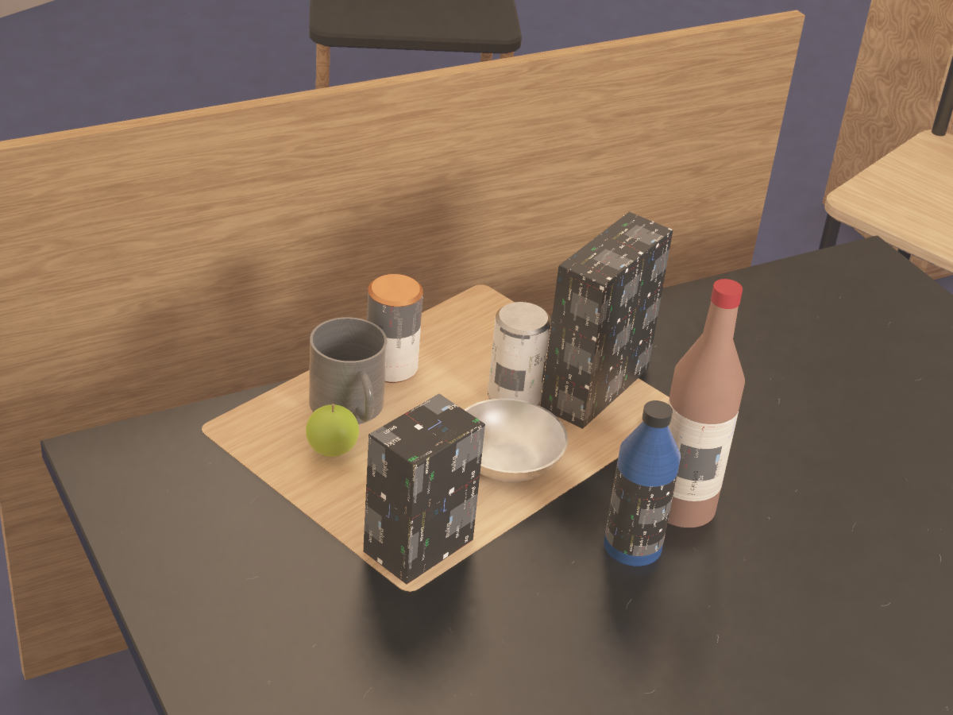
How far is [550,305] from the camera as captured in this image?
2.460m

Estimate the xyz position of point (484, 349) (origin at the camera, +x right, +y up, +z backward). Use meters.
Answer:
(0.010, 0.010, -2.006)

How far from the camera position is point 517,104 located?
7.218 feet

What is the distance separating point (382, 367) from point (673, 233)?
0.804 m

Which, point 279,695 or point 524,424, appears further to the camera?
point 524,424

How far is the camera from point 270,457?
1.808 meters

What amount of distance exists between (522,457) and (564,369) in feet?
0.387

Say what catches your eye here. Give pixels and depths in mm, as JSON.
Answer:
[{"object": "bowl", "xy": [518, 439], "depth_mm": 1858}]

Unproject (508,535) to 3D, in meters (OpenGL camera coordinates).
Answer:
(0.035, -0.196, -1.737)

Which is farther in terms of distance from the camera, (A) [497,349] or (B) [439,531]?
(A) [497,349]

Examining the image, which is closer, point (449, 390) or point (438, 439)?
point (438, 439)

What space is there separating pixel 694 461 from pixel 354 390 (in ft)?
1.330

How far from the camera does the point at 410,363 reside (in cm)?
192.5

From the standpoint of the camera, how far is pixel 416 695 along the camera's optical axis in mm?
1543

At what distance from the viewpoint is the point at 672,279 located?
8.395 feet

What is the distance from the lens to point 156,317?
2.116m

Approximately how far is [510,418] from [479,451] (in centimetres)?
22.6

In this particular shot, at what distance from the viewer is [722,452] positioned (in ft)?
5.623
